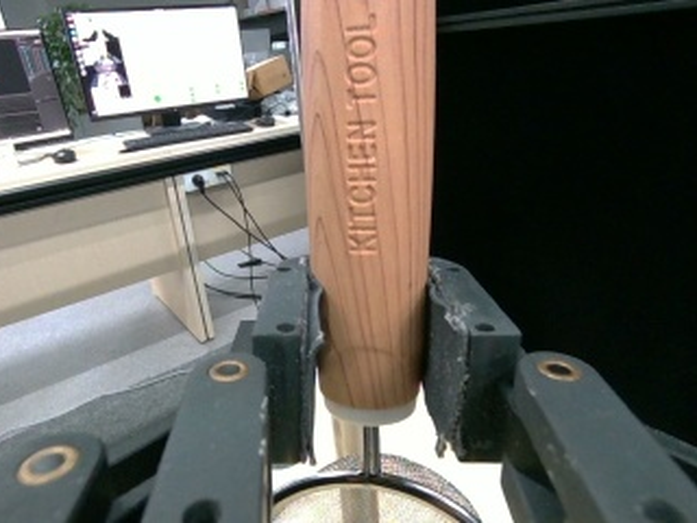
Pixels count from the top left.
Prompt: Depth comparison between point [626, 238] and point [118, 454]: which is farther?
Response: Point [626, 238].

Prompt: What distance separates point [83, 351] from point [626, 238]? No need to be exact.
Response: 2.0 m.

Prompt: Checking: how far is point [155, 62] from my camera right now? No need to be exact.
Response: 1.8 m.

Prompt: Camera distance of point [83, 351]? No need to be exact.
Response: 1.9 m.

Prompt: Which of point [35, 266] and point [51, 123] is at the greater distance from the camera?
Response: Point [51, 123].

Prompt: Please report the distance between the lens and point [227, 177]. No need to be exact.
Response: 1.7 m.

